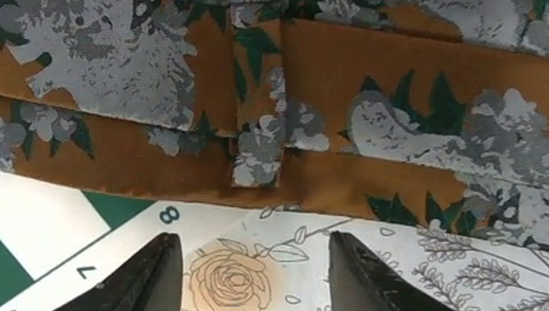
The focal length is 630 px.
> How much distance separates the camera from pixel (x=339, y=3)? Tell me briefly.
Along the camera's viewing axis, pixel (x=339, y=3) is 15.9 cm out.
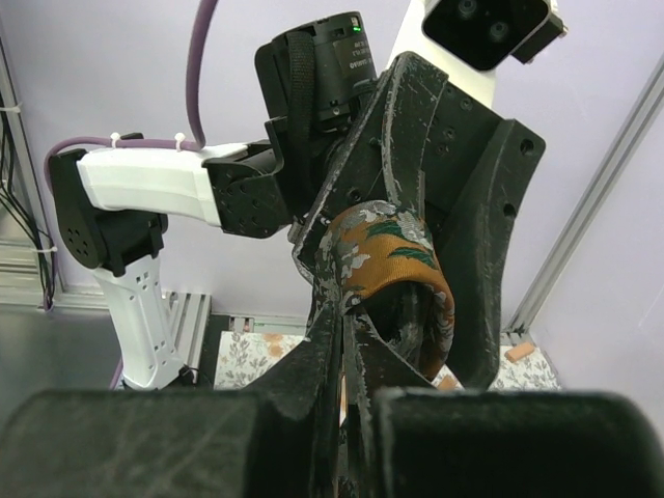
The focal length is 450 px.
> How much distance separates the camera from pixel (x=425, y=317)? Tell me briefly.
Along the camera's viewing axis, pixel (x=425, y=317) is 14.0 cm out.
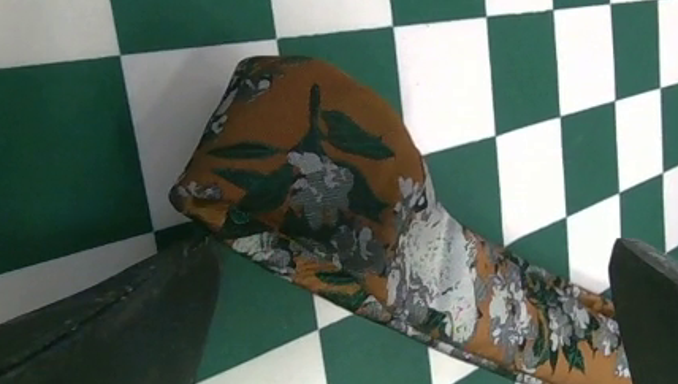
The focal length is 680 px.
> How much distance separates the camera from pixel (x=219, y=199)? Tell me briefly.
Along the camera's viewing axis, pixel (x=219, y=199) is 12.4 cm out.
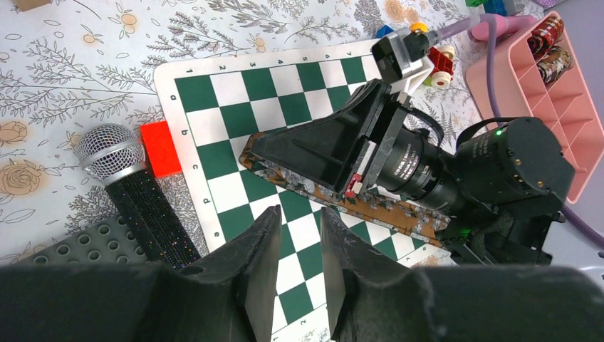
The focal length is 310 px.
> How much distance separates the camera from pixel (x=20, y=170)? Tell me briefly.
Along the camera's viewing axis, pixel (x=20, y=170) is 25.4 cm out.
